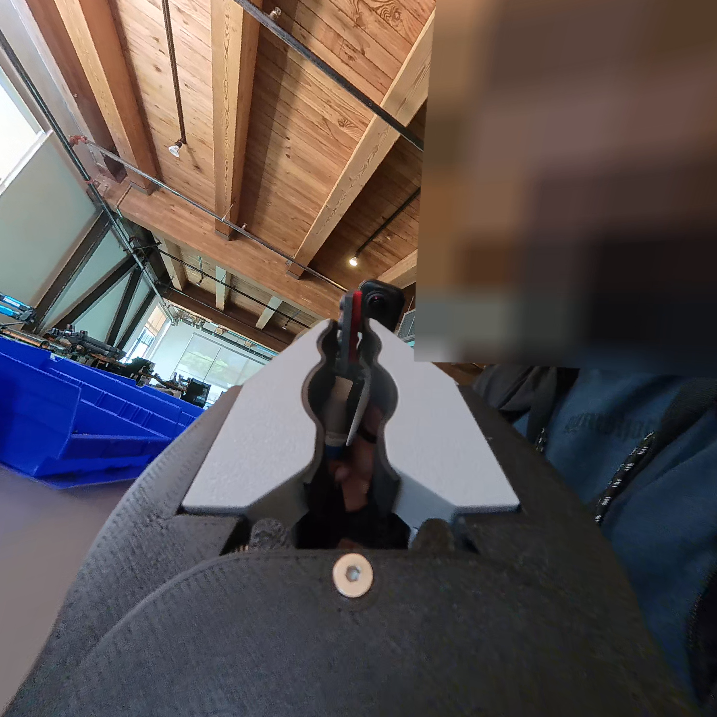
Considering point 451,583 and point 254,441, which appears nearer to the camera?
point 451,583

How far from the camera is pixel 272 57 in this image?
8.241 feet

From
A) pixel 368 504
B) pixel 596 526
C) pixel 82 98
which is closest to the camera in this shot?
pixel 596 526

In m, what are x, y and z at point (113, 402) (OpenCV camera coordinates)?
(-0.422, 0.077, 0.549)

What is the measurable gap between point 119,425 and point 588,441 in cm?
64.3

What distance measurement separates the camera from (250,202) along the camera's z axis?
4.39m

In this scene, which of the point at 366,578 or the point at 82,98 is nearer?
the point at 366,578

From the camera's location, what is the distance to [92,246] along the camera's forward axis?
189.84 inches

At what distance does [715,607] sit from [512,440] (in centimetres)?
16.5

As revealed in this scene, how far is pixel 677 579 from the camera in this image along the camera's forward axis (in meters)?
0.16

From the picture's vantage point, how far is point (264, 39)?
7.910 feet

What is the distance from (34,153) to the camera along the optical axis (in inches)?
130.49

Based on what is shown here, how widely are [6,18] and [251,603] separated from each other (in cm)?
460.0

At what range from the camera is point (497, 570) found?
0.05 m

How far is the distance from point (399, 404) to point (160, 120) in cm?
496.2

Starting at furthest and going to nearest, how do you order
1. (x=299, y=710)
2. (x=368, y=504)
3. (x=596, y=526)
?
(x=368, y=504), (x=596, y=526), (x=299, y=710)

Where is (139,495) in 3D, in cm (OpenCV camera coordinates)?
(-4.5, 2.8, 6.5)

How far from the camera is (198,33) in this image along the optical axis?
2547 mm

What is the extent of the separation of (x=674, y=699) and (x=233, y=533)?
6.7 centimetres

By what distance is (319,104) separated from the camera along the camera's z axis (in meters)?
2.75

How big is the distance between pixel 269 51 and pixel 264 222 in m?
2.39

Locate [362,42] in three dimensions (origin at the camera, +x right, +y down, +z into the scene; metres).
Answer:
(0.023, -2.154, 2.214)

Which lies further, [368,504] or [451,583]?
[368,504]
